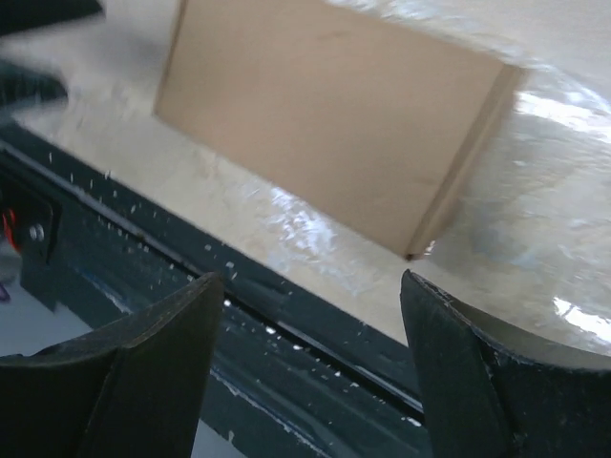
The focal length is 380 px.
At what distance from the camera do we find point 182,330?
0.102 m

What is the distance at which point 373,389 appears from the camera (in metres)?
0.247

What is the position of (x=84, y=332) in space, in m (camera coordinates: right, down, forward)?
(-0.232, 0.099, 0.376)

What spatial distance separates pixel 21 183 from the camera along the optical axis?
15.04 inches

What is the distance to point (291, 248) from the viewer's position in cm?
26.0

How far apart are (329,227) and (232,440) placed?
0.198 metres

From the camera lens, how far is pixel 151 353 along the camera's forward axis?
0.271 ft

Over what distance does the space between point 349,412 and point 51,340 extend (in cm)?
35.2

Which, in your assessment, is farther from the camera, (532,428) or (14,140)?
(14,140)

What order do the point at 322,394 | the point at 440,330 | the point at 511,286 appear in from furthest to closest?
the point at 322,394 > the point at 511,286 > the point at 440,330

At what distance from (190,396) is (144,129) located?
10.20 inches

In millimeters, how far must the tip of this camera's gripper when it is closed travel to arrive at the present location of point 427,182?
67

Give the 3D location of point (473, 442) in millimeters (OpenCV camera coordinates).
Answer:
(35, 45, 81)

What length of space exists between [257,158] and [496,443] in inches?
6.51

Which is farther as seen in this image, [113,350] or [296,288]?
[296,288]

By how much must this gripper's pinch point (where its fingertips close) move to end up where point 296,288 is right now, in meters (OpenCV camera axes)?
(-0.010, 0.020, 0.115)

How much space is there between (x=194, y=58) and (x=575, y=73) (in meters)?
0.195

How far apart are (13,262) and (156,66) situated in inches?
11.48

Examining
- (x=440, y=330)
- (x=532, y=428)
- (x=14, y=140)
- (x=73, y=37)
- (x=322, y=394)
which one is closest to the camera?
(x=532, y=428)

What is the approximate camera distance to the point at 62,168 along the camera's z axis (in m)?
0.363

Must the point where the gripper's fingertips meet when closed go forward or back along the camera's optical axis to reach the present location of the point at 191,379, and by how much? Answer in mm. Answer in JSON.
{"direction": "back", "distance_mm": 40}

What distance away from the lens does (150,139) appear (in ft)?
0.998

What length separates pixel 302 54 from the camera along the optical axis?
18.0 cm

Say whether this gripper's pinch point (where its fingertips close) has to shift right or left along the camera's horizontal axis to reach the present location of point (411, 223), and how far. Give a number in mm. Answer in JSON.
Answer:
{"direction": "right", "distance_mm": 46}

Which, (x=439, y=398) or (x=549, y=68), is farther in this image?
(x=549, y=68)

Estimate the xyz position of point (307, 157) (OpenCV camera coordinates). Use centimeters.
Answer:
(-0.3, -3.8, 18.7)

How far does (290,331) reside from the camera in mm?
270
